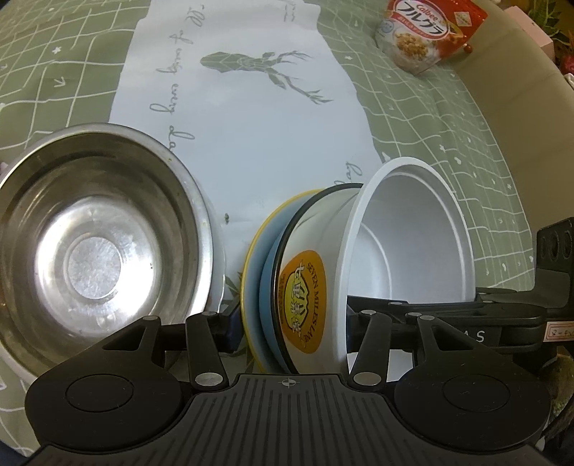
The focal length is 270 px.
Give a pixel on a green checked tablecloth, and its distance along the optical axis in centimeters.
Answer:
[448, 118], 42.4 centimeters

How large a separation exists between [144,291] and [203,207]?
7.6 centimetres

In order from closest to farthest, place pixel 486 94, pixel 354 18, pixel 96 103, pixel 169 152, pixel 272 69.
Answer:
pixel 169 152 < pixel 96 103 < pixel 272 69 < pixel 354 18 < pixel 486 94

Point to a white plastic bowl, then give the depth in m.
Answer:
(409,236), 0.179 m

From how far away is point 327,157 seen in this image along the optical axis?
0.886 feet

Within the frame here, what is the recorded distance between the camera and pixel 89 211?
163 millimetres

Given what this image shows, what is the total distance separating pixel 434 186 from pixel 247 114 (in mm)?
191

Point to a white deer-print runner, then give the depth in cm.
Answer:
(244, 107), 25.2 cm

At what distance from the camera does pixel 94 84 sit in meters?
0.192

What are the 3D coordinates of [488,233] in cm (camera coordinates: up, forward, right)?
(0.7, 36.6, 34.4)

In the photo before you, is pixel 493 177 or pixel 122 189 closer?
pixel 122 189

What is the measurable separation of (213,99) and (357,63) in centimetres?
28.0

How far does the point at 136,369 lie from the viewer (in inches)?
2.28

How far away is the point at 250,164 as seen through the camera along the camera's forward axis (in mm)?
233

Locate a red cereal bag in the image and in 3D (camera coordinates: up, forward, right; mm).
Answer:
[427,32], at (432, 383, 296)

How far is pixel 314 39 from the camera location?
35.8 cm

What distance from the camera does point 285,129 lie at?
0.262 metres

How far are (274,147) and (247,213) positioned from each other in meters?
0.077

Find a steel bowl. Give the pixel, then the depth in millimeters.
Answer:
(89, 243), 159 millimeters

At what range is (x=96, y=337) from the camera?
0.142m

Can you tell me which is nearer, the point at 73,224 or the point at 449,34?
the point at 73,224

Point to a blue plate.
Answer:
(266, 283)

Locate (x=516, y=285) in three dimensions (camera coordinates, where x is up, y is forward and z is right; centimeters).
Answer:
(-9.5, 37.6, 44.7)
